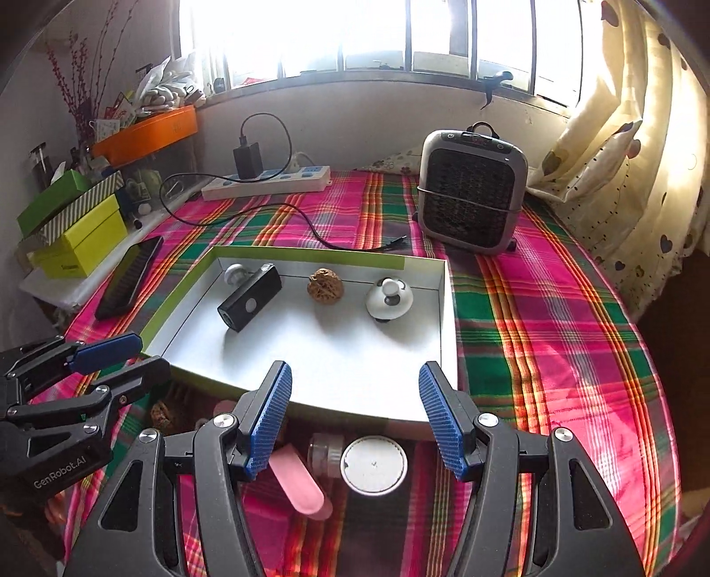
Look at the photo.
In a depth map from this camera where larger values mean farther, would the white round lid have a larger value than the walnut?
no
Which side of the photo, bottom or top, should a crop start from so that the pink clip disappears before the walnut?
bottom
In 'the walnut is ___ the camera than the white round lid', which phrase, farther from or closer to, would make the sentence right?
farther from
